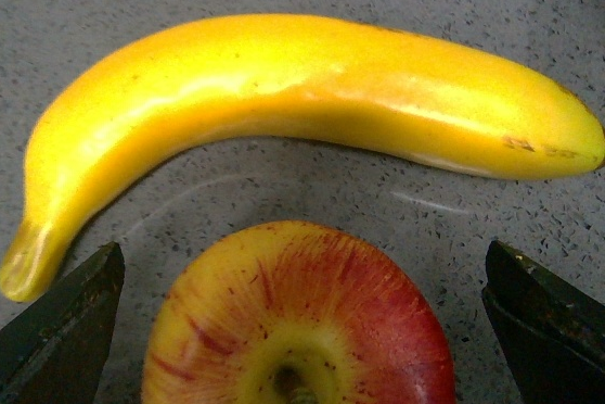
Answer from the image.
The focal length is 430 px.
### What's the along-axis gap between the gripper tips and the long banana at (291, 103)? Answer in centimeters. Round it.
About 5 cm.

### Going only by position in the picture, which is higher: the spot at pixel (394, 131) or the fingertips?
The spot at pixel (394, 131).

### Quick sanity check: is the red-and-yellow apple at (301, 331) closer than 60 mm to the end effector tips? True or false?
True.

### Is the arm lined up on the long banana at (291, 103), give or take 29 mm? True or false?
True.

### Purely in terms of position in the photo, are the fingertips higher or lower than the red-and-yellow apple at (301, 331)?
Higher.

